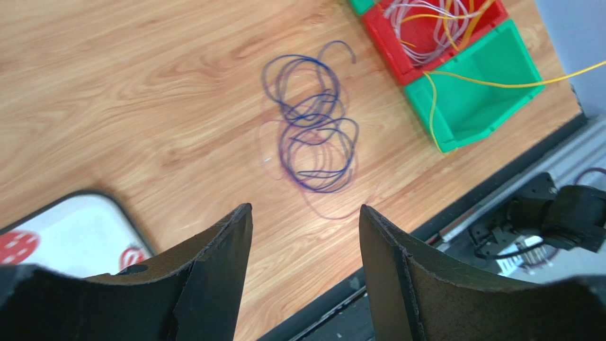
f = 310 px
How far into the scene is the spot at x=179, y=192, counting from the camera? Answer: 40.6 cm from the camera.
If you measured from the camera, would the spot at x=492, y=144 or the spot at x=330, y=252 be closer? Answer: Pretty sure it's the spot at x=330, y=252.
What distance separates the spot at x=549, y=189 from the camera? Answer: It's roughly 55.1 cm from the lens.
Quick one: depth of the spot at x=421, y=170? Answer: Close to 49.8 cm.
